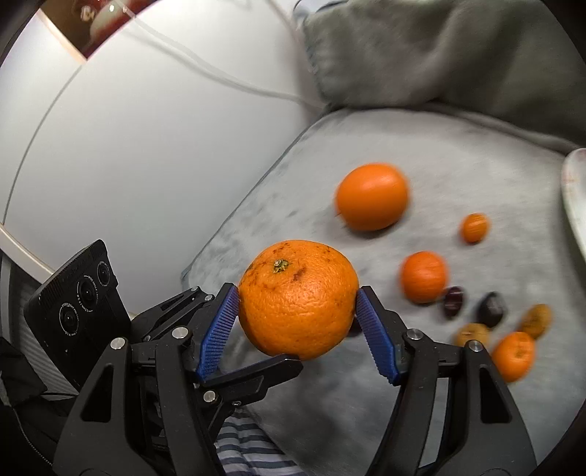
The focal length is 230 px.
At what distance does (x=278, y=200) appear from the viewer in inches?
12.89

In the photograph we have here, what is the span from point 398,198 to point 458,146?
5.07 inches

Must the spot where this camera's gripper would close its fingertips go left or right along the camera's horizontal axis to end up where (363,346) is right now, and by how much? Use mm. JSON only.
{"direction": "right", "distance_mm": 54}

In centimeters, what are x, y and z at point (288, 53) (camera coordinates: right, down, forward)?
(-1.2, -32.9, 32.2)

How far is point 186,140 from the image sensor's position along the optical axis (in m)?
0.304

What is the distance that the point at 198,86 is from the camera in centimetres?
27.4

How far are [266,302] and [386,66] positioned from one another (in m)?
0.335

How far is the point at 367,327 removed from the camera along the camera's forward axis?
0.311 ft

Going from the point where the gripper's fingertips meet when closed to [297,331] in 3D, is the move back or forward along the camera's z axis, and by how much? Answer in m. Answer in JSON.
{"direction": "back", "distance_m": 0.031}

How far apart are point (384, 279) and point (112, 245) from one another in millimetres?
403

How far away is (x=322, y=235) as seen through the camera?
249 mm

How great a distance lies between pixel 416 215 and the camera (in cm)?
19.9

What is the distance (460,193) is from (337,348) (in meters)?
0.189

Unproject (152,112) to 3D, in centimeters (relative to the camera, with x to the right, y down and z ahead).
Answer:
(-21.2, -17.7, 25.3)

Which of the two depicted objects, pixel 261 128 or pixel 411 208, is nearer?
pixel 411 208

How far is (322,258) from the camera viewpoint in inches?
4.60

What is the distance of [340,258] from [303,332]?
46 millimetres

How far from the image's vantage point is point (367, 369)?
14.7cm

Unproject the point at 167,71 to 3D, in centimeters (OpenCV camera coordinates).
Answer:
(-19.2, -24.0, 23.5)

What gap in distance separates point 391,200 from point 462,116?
0.197 metres

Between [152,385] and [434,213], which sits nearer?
[152,385]

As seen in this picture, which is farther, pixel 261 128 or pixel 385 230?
pixel 261 128

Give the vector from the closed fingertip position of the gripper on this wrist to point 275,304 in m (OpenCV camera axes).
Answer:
(-0.010, -0.002, -0.026)

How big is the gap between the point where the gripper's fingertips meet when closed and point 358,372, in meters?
0.093

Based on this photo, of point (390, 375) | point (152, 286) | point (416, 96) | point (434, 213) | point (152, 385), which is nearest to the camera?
point (390, 375)

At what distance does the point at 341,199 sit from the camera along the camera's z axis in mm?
205

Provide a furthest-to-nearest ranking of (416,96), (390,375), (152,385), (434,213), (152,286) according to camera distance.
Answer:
(152,286), (416,96), (434,213), (152,385), (390,375)
